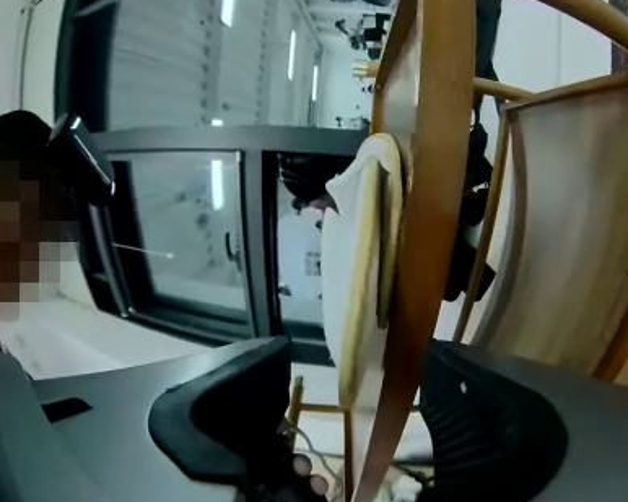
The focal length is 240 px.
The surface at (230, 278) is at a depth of 43.1 inches.
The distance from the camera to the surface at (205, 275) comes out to 44.5 inches.
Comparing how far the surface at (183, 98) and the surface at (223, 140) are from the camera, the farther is the surface at (183, 98).
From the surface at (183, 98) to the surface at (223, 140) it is 100.9 inches.
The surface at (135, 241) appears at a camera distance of 44.1 inches.
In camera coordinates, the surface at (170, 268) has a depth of 46.4 inches.
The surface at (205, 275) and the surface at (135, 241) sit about 16.5 inches from each other.
